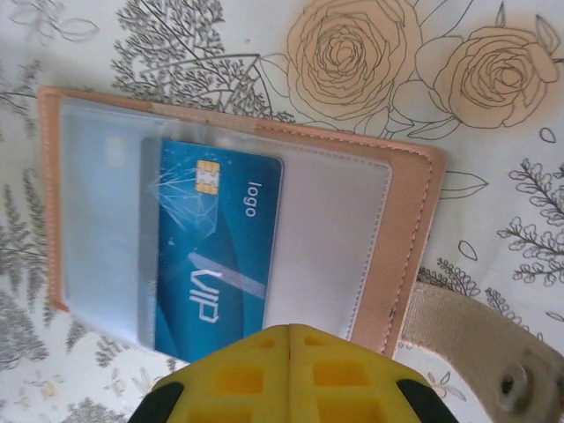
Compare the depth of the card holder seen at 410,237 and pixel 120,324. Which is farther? pixel 120,324
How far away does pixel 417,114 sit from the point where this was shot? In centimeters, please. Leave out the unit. 10.0
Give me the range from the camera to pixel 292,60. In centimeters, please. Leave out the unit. 11.0
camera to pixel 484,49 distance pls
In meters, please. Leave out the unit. 0.091
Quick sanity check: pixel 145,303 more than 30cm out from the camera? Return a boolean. false
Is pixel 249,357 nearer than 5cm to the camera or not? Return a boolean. false
